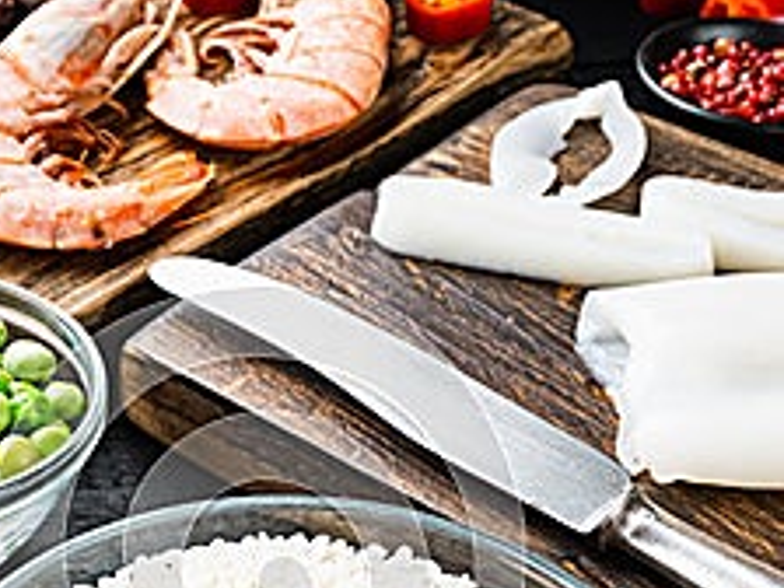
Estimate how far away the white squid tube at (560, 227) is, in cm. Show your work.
Edges: (374, 207), (713, 272)
Physical size: about 10.4 cm
Apparent size = sqrt((713 - 374)^2 + (272 - 207)^2) = 345 px
Focal length: about 2920 px
Distance = focal length * physical size / apparent size = 2920 * 10.4 / 345 = 88.0 cm
